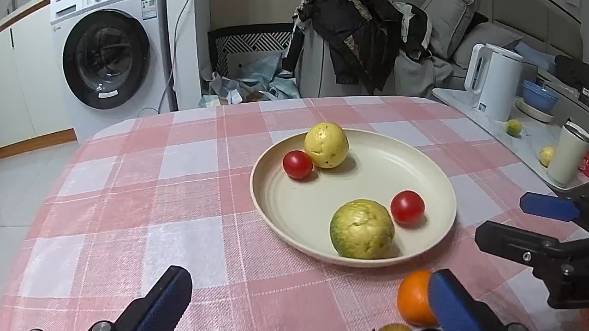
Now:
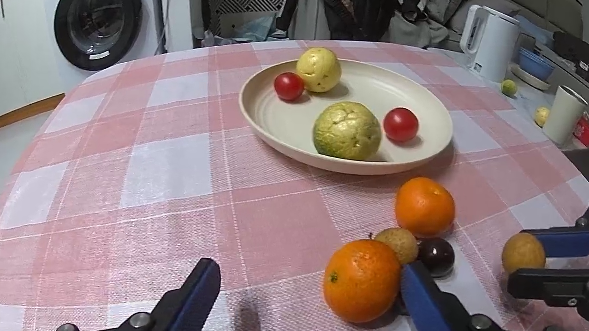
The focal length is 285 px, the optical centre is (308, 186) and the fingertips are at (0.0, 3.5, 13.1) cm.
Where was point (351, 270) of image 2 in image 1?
out of view
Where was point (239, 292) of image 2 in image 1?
out of view
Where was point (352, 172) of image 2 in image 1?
[361, 266]
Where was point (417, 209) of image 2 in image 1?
[416, 305]
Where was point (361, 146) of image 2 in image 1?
[373, 250]
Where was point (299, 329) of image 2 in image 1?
out of view
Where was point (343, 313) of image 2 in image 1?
out of view
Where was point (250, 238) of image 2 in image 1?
[265, 330]
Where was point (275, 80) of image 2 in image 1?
[283, 158]
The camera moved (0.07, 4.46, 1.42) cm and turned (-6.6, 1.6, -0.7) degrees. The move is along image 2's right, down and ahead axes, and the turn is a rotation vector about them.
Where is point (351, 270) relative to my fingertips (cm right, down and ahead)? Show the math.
Same point in image 1: out of view, so can't triangulate
Depth by eye ≈ 11.6 cm
Right of the camera ≈ 1.8 cm
Down from the camera ≈ 3.6 cm
From the fingertips = (right, down, depth) - fingertips = (1.8, 3.6, 11.6) - (0.0, 3.5, 13.1) = (1.8, 0.1, -1.5) cm
Between the fingers? yes
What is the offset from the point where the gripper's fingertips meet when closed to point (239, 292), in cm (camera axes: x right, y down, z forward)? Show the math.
Same point in image 1: out of view, so can't triangulate
Depth by eye ≈ 14.0 cm
Right of the camera ≈ -3.7 cm
Down from the camera ≈ 5.6 cm
From the fingertips = (right, down, depth) - fingertips = (-3.7, 5.6, 14.0) - (0.0, 3.5, 13.1) = (-3.7, 2.1, 0.9) cm
Between the fingers? no
